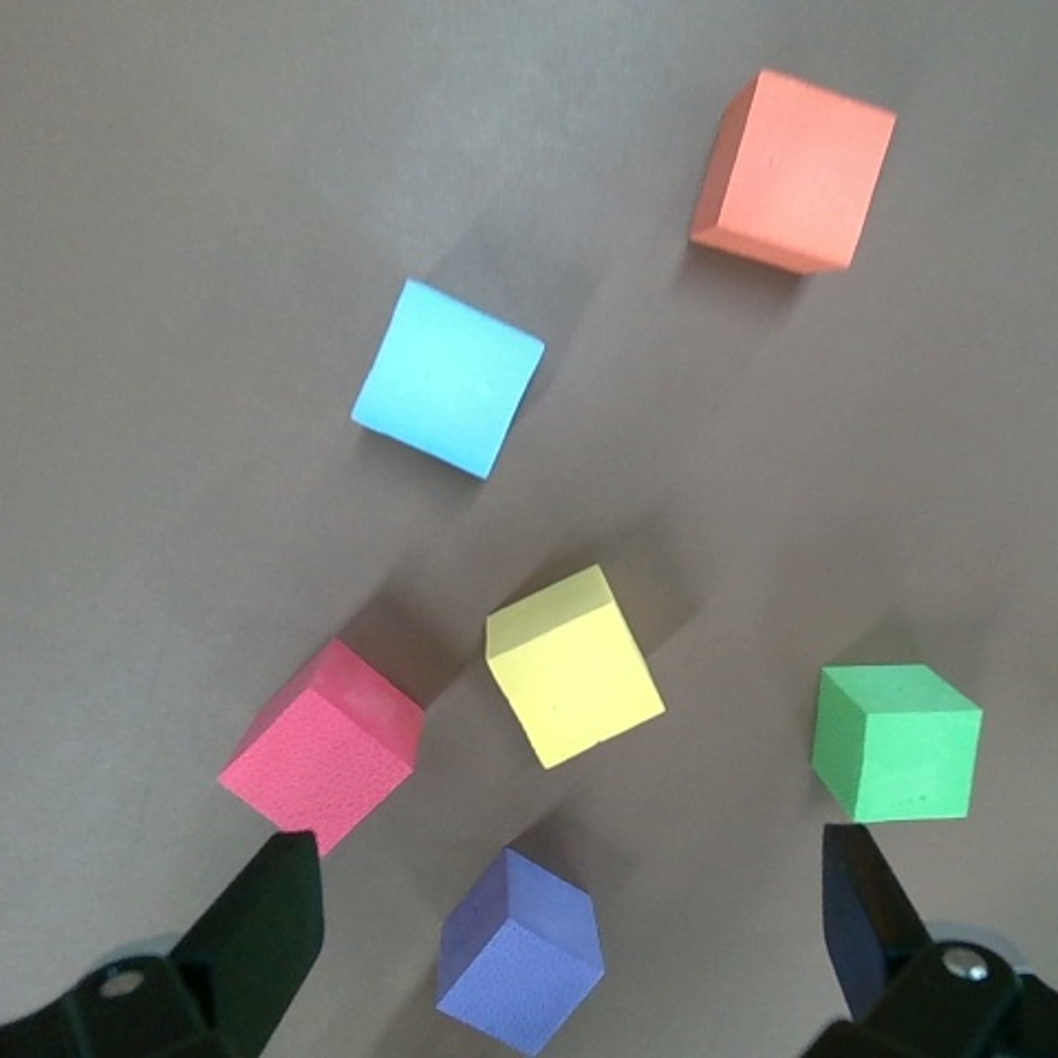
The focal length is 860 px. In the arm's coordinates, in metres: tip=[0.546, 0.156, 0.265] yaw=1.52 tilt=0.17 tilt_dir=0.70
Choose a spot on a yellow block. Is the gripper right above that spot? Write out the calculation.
Yellow block: pixel (567, 662)
Going straight down, the gripper lands at: (536, 523)
Error right in the image ≈ 0.011 m
Error up in the image ≈ -0.051 m
Image right, in the arm's axes = (cos(yaw), sin(yaw)) = (cos(1.52), sin(1.52)) = (0.051, 0.999)
Image up, in the arm's axes = (-sin(yaw), cos(yaw)) = (-0.999, 0.051)
Move = error right × image right + error up × image up = 0.011 × (0.051, 0.999) + (-0.051) × (-0.999, 0.051) = (0.052, 0.008) m
Target = tip + move = (0.546, 0.156) + (0.052, 0.008) = (0.598, 0.164) m
Length of the move = √(0.052² + 0.008²) = 0.053 m
Lined up (within 0.02 m)? 0.053 ≥ 0.02, so no
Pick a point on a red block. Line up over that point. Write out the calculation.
Red block: pixel (327, 750)
Going straight down, the gripper lands at: (536, 523)
Error right in the image ≈ -0.096 m
Error up in the image ≈ -0.084 m
Image right, in the arm's axes = (cos(yaw), sin(yaw)) = (cos(1.52), sin(1.52)) = (0.051, 0.999)
Image up, in the arm's axes = (-sin(yaw), cos(yaw)) = (-0.999, 0.051)
Move = error right × image right + error up × image up = -0.096 × (0.051, 0.999) + (-0.084) × (-0.999, 0.051) = (0.079, -0.100) m
Target = tip + move = (0.546, 0.156) + (0.079, -0.100) = (0.625, 0.056) m
Length of the move = √(0.079² + (-0.100)²) = 0.127 m
Lined up already (within 0.02 m)? 0.127 ≥ 0.02, so no
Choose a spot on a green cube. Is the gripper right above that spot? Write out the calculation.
Green cube: pixel (895, 728)
Going straight down, the gripper lands at: (536, 523)
Error right in the image ≈ 0.169 m
Error up in the image ≈ -0.097 m
Image right, in the arm's axes = (cos(yaw), sin(yaw)) = (cos(1.52), sin(1.52)) = (0.051, 0.999)
Image up, in the arm's axes = (-sin(yaw), cos(yaw)) = (-0.999, 0.051)
Move = error right × image right + error up × image up = 0.169 × (0.051, 0.999) + (-0.097) × (-0.999, 0.051) = (0.106, 0.164) m
Target = tip + move = (0.546, 0.156) + (0.106, 0.164) = (0.652, 0.320) m
Length of the move = √(0.106² + 0.164²) = 0.195 m
Lined up (within 0.02 m)? 0.195 ≥ 0.02, so no
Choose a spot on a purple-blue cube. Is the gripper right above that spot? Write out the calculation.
Purple-blue cube: pixel (523, 959)
Going straight down, the gripper lands at: (536, 523)
Error right in the image ≈ -0.015 m
Error up in the image ≈ -0.204 m
Image right, in the arm's axes = (cos(yaw), sin(yaw)) = (cos(1.52), sin(1.52)) = (0.051, 0.999)
Image up, in the arm's axes = (-sin(yaw), cos(yaw)) = (-0.999, 0.051)
Move = error right × image right + error up × image up = -0.015 × (0.051, 0.999) + (-0.204) × (-0.999, 0.051) = (0.203, -0.025) m
Target = tip + move = (0.546, 0.156) + (0.203, -0.025) = (0.749, 0.131) m
Length of the move = √(0.203² + (-0.025)²) = 0.205 m
Lined up (within 0.02 m)? 0.205 ≥ 0.02, so no
